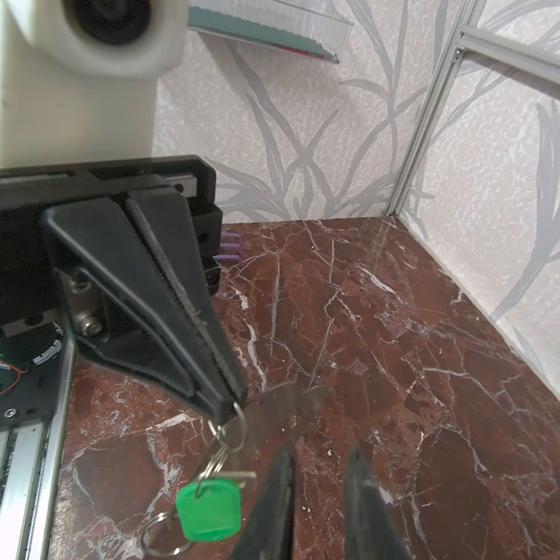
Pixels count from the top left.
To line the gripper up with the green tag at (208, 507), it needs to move 1.3 in to the left.
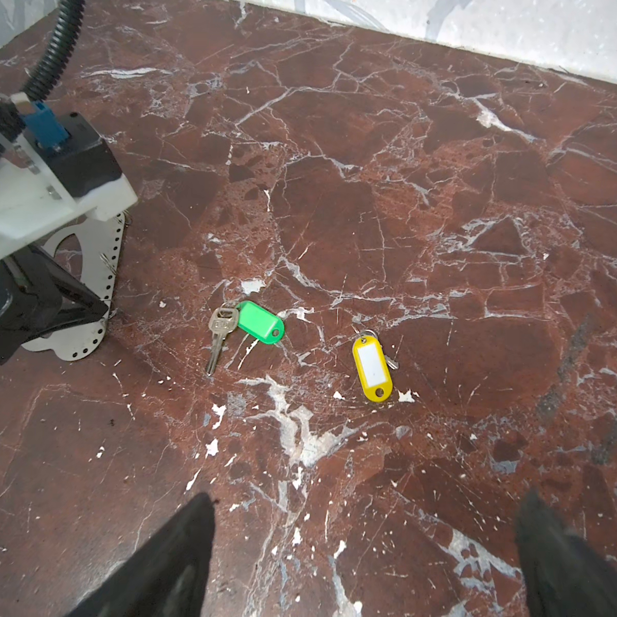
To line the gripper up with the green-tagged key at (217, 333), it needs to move 4.5 in to the left.
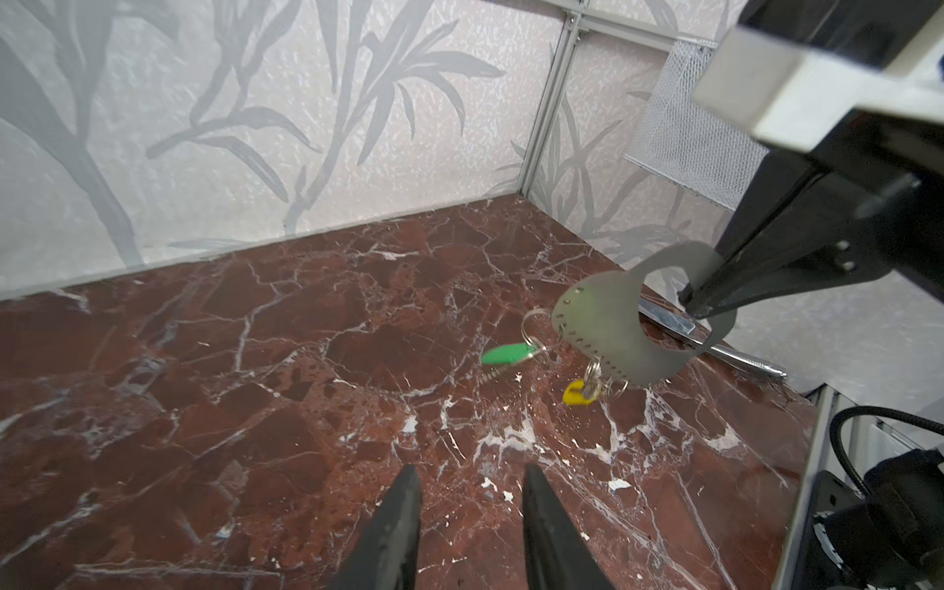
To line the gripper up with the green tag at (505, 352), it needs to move 2.1 in to the right.
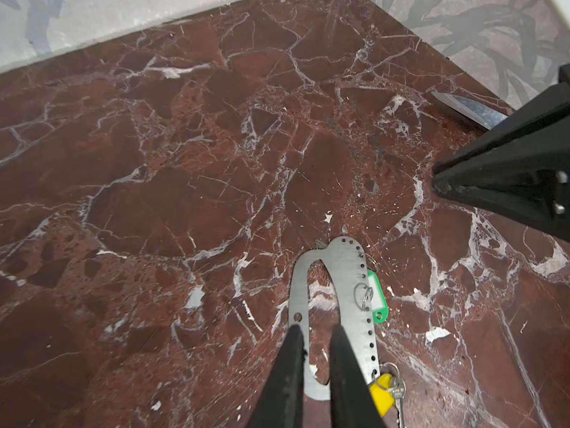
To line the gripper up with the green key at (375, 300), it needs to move 2.5 in to the right.
